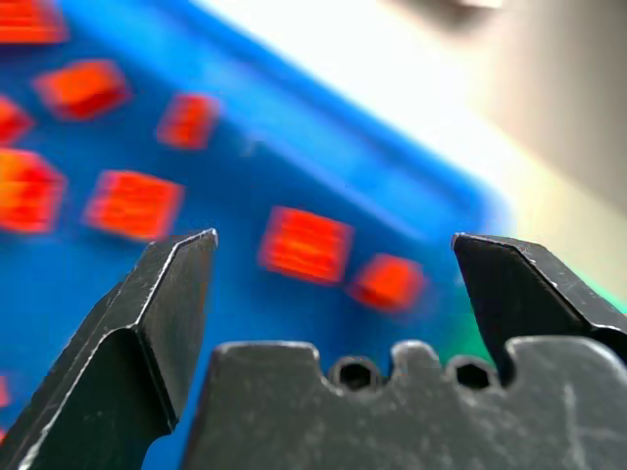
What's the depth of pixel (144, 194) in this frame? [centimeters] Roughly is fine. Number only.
19
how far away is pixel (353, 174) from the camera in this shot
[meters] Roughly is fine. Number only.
0.21
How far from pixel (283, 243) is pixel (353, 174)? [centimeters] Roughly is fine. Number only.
6
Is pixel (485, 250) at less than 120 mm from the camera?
yes
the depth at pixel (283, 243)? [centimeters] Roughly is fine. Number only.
20
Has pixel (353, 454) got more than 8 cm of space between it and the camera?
no
